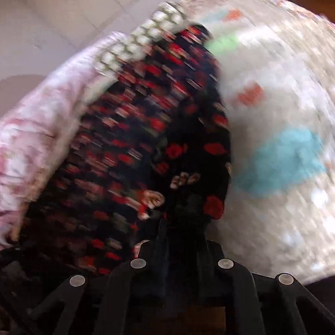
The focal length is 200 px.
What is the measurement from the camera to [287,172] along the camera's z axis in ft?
0.48

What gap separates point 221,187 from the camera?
0.15m

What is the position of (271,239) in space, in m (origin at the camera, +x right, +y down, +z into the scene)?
(0.082, 0.056, 0.133)

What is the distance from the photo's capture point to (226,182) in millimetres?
149

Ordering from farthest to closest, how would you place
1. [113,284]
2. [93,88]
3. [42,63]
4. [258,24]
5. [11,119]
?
1. [42,63]
2. [93,88]
3. [11,119]
4. [258,24]
5. [113,284]

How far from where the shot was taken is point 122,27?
1.88 meters

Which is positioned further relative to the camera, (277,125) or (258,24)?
(258,24)

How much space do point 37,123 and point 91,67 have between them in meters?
0.43

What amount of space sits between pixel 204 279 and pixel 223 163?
0.349 ft

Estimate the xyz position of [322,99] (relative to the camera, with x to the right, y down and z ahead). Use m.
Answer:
(0.161, -0.073, 0.150)

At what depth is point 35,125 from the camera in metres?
0.68

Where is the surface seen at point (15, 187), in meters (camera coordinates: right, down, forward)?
(-0.652, 0.079, 0.653)

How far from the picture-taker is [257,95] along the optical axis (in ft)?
0.69

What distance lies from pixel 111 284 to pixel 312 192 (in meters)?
0.15

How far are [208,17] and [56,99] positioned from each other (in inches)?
27.14

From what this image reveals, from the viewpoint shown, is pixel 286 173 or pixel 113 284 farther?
pixel 286 173

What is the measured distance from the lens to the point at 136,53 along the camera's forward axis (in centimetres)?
65.3

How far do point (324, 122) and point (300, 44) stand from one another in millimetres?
163

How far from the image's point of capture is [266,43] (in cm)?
25.3

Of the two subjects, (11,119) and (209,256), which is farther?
(11,119)

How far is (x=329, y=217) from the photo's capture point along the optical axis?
0.11 metres

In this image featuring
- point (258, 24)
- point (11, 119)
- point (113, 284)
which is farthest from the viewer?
point (11, 119)

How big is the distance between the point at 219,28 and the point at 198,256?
20.38 inches
